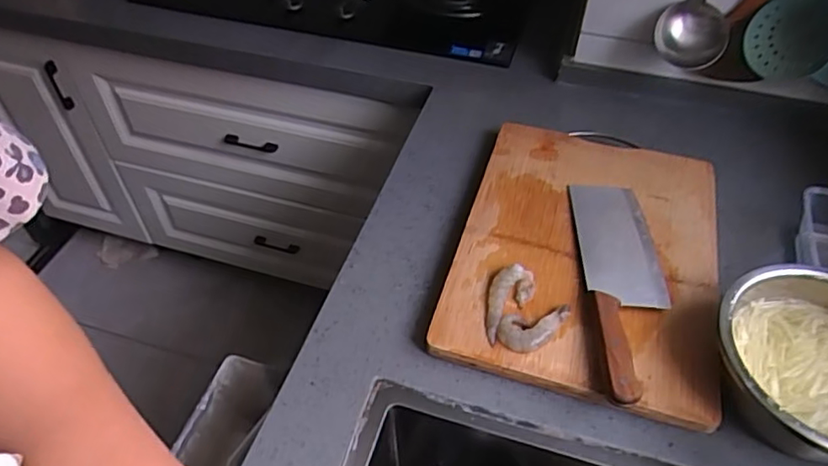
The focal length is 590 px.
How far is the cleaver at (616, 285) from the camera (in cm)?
60.2
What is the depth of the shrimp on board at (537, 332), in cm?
57.2
